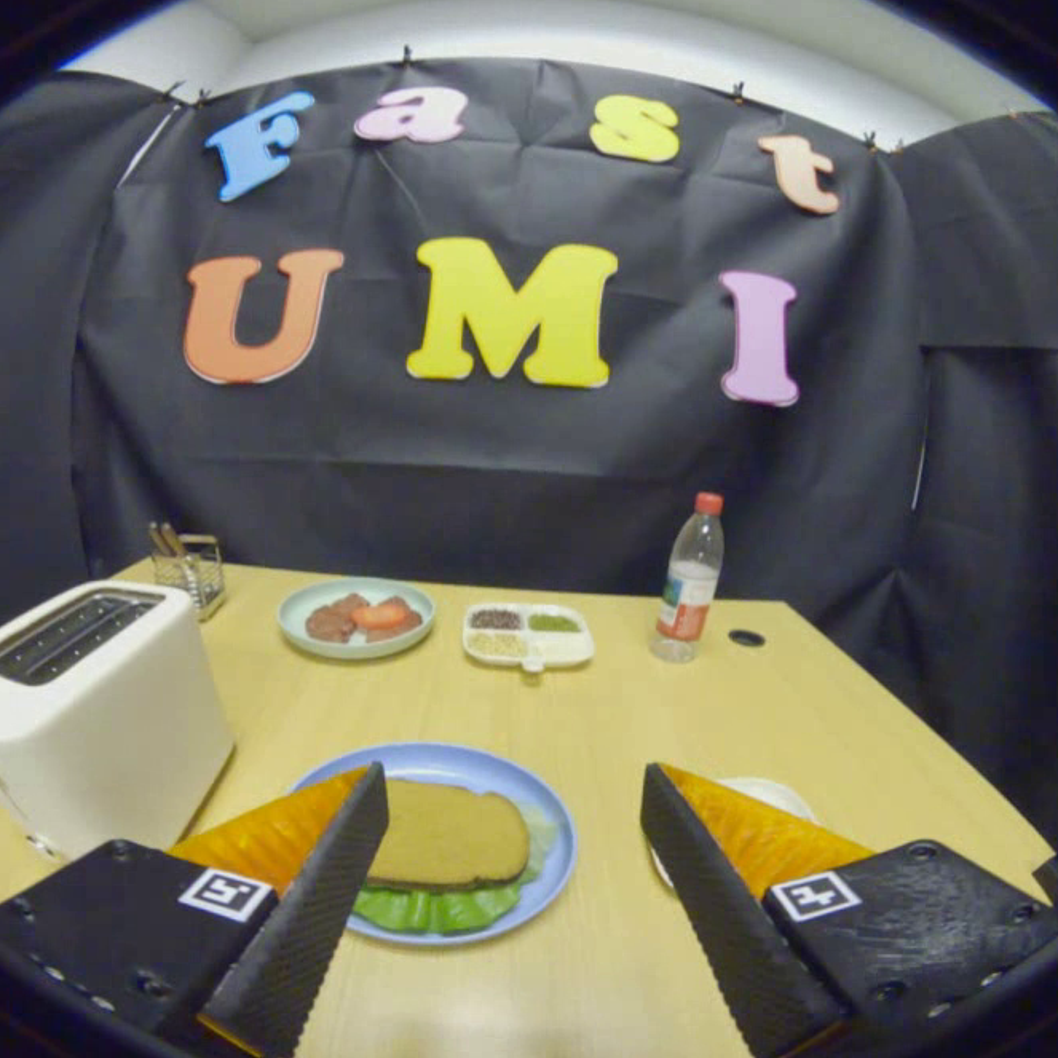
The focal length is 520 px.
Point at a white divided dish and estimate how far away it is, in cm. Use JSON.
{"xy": [524, 647], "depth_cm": 60.6}
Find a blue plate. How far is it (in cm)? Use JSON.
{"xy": [431, 761], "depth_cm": 37.3}
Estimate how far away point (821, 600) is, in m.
0.992
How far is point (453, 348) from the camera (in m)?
0.838
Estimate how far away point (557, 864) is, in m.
0.277
